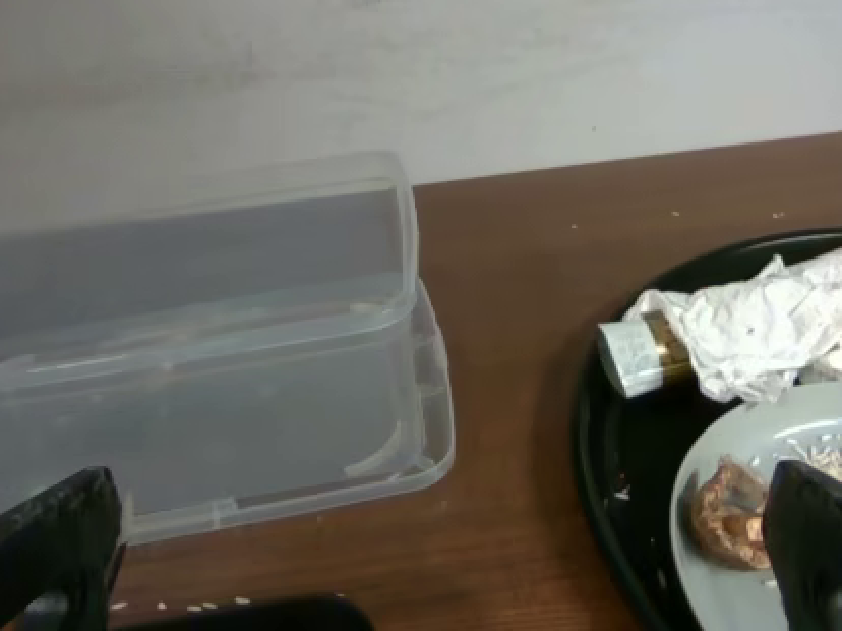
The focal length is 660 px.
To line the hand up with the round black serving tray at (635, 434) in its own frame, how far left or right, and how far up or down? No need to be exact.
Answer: You'd move 0.09m right and 0.14m down.
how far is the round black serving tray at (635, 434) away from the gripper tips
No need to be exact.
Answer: 0.25m away.
